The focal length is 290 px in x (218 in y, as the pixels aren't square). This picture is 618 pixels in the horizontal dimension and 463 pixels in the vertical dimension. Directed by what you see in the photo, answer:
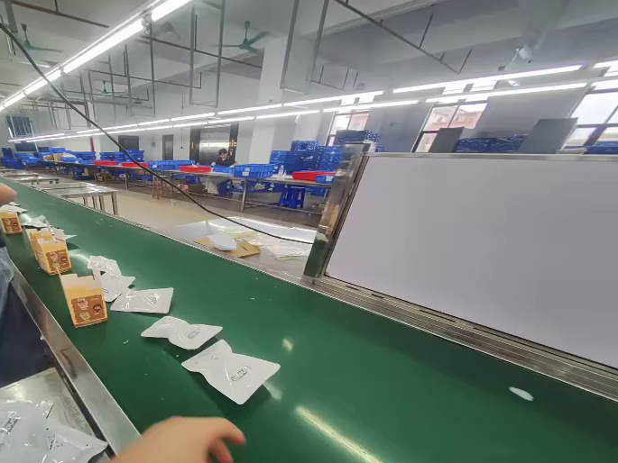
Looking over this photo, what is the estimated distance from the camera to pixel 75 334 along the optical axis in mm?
430

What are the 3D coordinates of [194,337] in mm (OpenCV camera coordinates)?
(-193, 262, 483)

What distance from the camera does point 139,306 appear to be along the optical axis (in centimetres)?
56.0

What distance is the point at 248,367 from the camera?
1.458 feet

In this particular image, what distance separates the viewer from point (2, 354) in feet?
1.773

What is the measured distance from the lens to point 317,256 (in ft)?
2.972

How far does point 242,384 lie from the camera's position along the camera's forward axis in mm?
405

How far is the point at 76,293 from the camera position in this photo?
1.411 feet

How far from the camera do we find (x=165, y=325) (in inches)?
19.59

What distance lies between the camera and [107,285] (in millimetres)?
615
